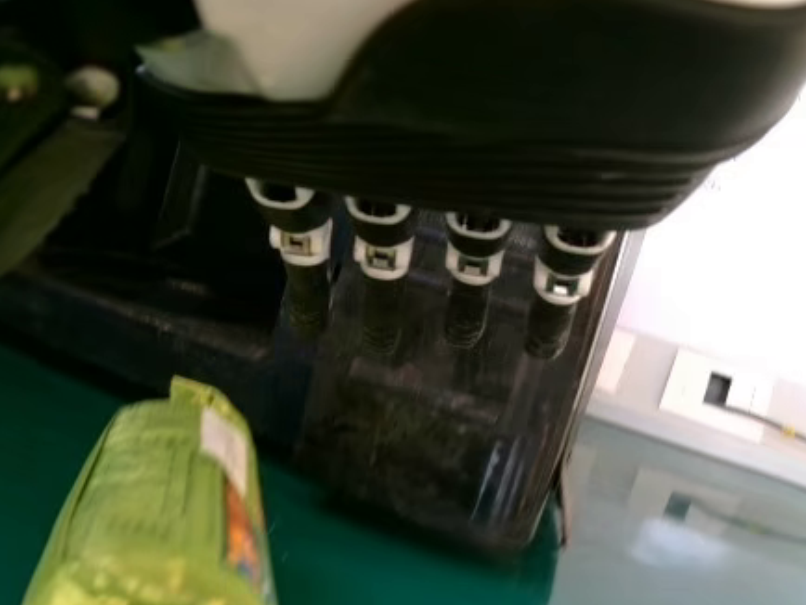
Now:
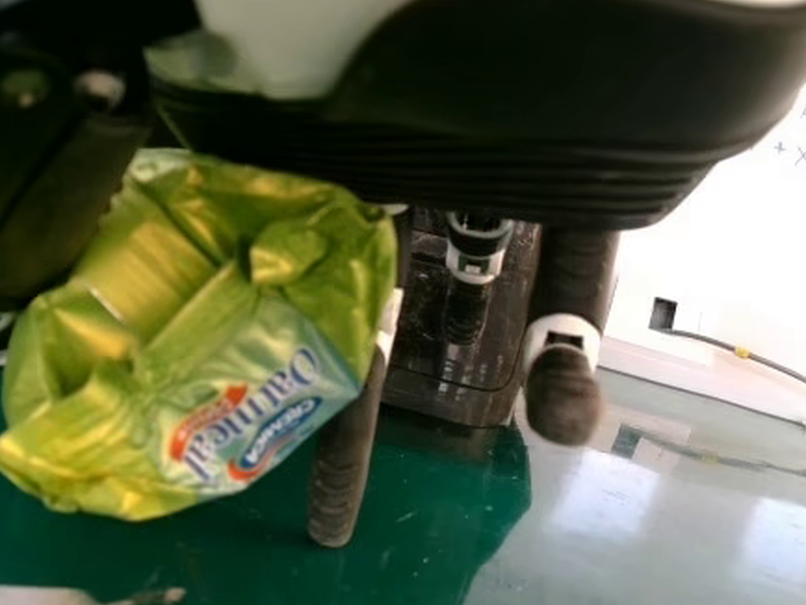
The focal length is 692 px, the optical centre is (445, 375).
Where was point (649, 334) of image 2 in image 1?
[702, 409]
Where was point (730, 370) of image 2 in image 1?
[777, 447]
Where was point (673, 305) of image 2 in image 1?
[727, 380]
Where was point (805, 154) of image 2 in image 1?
out of view
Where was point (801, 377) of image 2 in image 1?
out of view
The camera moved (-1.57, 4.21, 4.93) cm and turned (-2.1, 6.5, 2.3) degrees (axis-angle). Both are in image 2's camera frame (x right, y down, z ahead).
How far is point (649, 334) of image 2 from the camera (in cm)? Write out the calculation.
Same point in image 1: (702, 409)
Lens distortion: too large to triangulate
Estimated depth ~ 70.6 cm
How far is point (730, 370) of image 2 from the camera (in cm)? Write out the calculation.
Same point in image 1: (777, 447)
Lens distortion: too large to triangulate
Estimated depth ~ 66.2 cm
